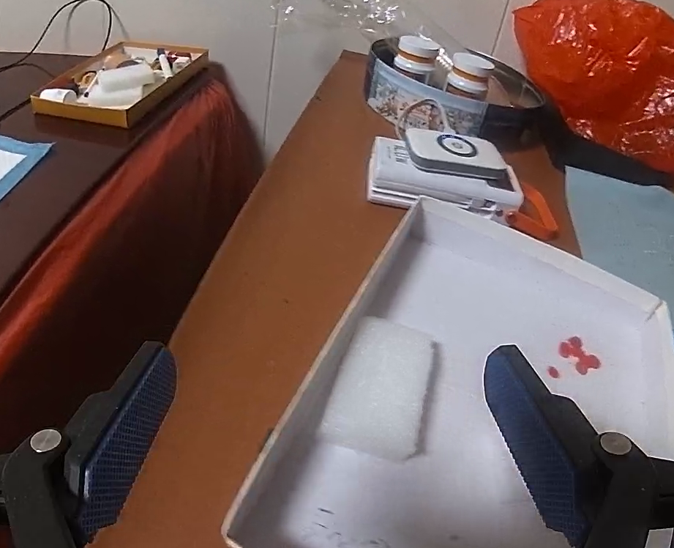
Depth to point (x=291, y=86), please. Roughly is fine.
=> It's 81 centimetres away.
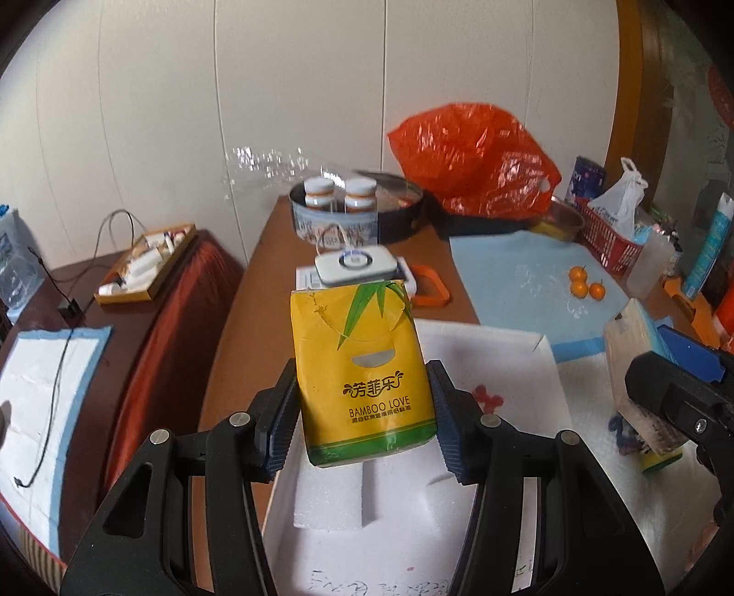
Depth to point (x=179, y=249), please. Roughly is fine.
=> It's 59 centimetres away.
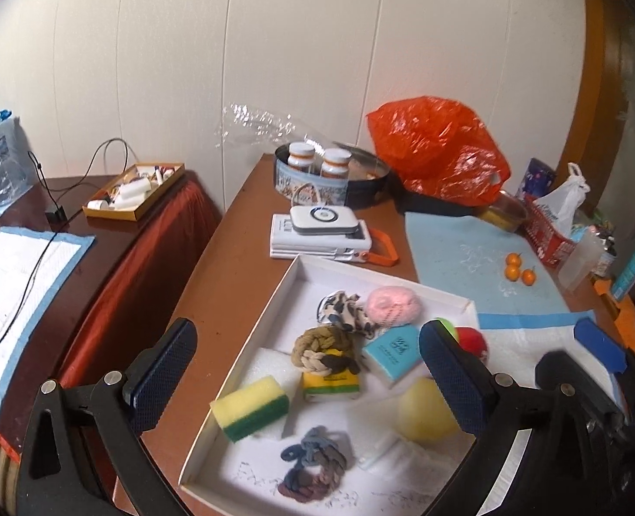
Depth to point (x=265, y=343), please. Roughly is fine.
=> It's 28 centimetres away.
